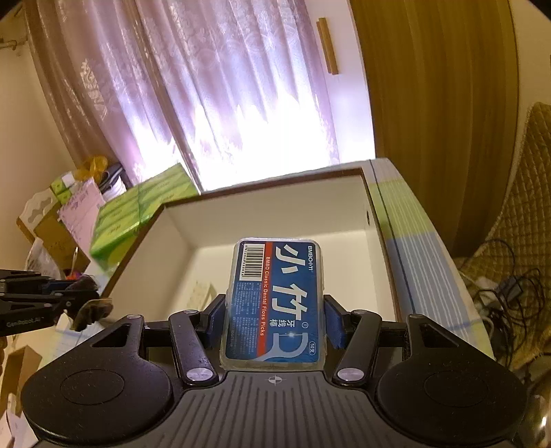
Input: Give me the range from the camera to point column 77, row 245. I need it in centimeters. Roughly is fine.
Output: It's roughly 98 centimeters from the lens.
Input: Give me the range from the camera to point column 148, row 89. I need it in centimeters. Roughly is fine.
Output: It's roughly 115 centimeters from the lens.
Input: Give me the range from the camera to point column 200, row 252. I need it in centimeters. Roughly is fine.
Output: It's roughly 48 centimeters from the lens.
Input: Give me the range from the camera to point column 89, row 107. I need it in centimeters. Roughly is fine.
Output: It's roughly 120 centimeters from the lens.
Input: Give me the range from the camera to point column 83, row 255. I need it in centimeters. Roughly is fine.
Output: It's roughly 101 centimeters from the lens.
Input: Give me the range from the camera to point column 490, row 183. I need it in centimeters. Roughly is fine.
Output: It's roughly 59 centimeters from the lens.
